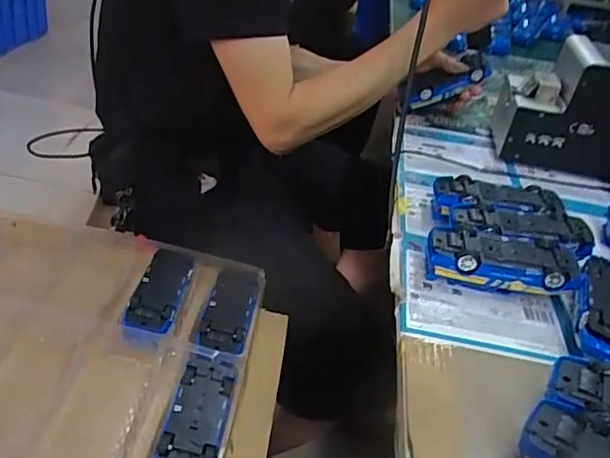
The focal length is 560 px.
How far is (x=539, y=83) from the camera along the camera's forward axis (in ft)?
2.575

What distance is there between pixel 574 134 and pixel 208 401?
0.576 meters

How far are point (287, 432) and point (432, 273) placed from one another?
0.438 m

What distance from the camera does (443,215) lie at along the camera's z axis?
2.010 ft

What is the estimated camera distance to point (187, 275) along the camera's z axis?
2.175 ft

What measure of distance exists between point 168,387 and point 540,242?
39.9 centimetres

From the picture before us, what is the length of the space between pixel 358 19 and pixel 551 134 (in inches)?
54.79

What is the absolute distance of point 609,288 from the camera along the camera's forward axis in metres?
0.504

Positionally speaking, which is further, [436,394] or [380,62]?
[380,62]

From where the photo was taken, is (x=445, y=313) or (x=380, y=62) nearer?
(x=445, y=313)

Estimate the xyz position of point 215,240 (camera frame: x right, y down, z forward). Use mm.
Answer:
(-149, 20, 910)

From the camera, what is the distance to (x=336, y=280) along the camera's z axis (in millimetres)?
935

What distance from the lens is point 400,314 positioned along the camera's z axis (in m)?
0.512

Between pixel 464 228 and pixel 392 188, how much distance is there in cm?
13.6

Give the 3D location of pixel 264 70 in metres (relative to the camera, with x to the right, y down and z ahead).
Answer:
(-0.060, -0.230, 0.808)

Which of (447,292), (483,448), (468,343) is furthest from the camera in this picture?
(447,292)

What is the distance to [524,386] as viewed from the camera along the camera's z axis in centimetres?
44.3

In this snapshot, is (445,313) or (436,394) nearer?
(436,394)

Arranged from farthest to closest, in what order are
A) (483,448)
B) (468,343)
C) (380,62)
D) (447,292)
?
(380,62)
(447,292)
(468,343)
(483,448)

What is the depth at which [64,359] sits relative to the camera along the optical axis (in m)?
0.547

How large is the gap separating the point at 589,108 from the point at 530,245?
29.4cm

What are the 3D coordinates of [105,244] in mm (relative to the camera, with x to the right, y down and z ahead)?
(-263, 21, 716)

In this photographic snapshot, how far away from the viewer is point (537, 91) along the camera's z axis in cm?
78.8
